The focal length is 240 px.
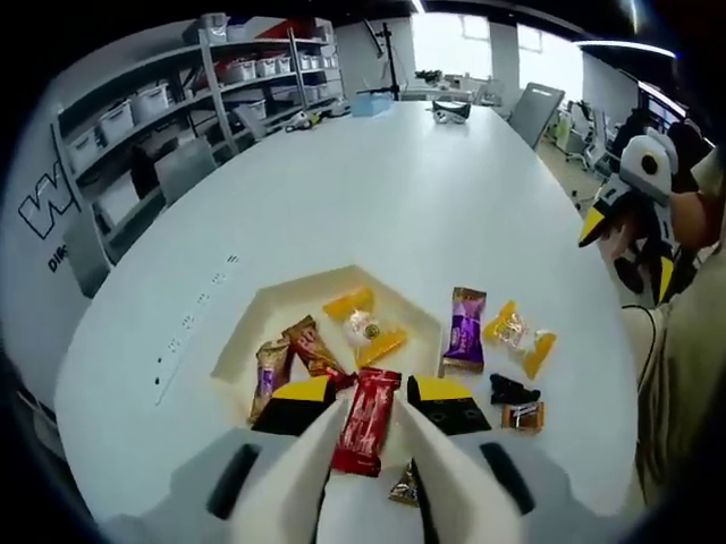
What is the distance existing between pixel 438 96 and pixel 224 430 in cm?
334.0

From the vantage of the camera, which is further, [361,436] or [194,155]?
[194,155]

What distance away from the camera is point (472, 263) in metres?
0.273

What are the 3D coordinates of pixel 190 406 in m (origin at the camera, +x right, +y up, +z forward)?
(-0.197, -0.149, 0.178)

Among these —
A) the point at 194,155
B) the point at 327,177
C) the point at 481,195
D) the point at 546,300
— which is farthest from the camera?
the point at 194,155

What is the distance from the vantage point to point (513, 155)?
1.711 feet

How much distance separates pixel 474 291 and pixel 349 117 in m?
1.149

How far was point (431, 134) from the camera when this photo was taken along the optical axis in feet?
2.197

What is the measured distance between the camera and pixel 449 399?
7.8 cm

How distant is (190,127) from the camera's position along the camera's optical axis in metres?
1.601

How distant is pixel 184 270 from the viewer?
34.1 centimetres

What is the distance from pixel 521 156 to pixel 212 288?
77.8cm

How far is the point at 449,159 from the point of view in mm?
504

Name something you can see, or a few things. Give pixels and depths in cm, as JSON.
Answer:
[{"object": "yellow candy", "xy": [365, 329], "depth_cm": 20.7}, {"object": "red snack bar", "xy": [365, 421], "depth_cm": 15.2}, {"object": "cream tray", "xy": [244, 351], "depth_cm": 21.0}]

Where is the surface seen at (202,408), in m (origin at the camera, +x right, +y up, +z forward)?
(-0.176, -0.145, 0.178)

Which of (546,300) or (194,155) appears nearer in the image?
(546,300)

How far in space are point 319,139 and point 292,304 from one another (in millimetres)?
726

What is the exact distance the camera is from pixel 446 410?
0.071 meters
